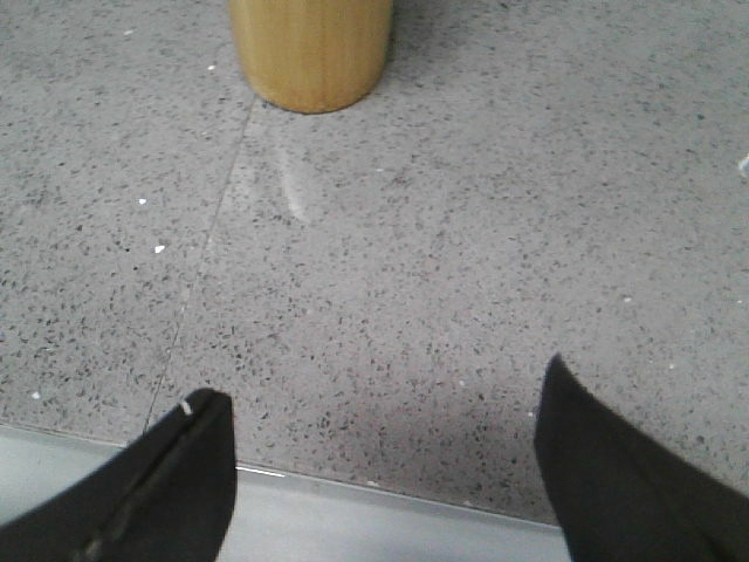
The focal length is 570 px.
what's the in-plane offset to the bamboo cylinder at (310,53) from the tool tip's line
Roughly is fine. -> Left by 32 millimeters / up by 70 millimeters.
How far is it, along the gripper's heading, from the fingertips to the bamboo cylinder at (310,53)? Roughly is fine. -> About 185 millimeters.
